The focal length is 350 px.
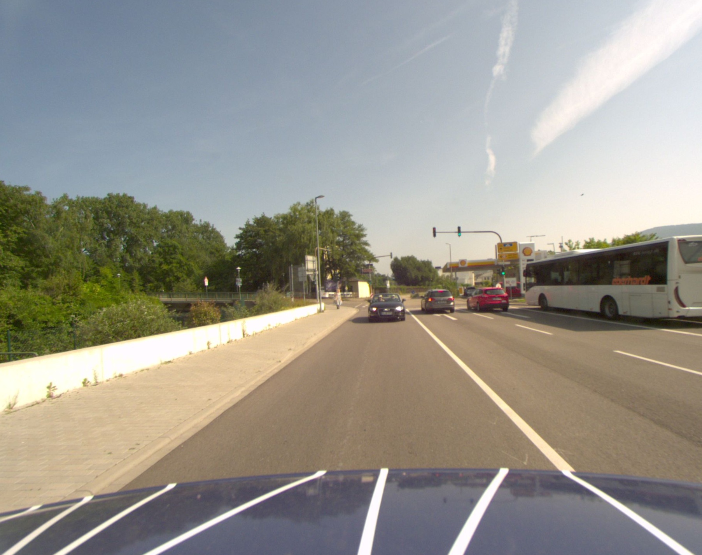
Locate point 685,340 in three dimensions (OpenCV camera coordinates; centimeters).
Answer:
(922, 173, 881)

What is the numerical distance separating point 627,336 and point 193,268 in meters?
80.6

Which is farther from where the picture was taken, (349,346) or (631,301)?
(631,301)

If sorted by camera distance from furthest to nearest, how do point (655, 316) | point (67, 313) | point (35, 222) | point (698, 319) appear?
point (35, 222), point (67, 313), point (655, 316), point (698, 319)

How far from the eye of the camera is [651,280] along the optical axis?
36.5ft

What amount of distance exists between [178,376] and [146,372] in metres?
0.83

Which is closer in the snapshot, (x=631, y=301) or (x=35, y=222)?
(x=631, y=301)

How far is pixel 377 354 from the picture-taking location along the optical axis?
353 inches

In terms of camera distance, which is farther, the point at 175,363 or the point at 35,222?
the point at 35,222

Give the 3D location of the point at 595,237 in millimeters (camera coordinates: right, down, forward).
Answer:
(27720, -4556, 37539)

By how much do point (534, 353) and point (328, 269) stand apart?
52.5 metres

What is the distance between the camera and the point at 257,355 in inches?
357

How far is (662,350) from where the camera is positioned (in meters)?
7.67

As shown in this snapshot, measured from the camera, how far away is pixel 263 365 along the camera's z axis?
8.10 metres

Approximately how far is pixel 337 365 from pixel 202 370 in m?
2.92

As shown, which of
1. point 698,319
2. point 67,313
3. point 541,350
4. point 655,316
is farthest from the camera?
point 67,313

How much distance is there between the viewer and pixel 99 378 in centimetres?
664

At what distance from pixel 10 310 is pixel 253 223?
52542mm

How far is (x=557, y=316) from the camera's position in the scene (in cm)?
1669

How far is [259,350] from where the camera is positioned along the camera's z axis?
1006 centimetres

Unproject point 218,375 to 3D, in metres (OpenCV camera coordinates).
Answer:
(-2.62, 1.99, 7.39)

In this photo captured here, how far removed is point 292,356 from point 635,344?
8.97 meters

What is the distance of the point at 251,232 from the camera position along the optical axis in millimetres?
67668
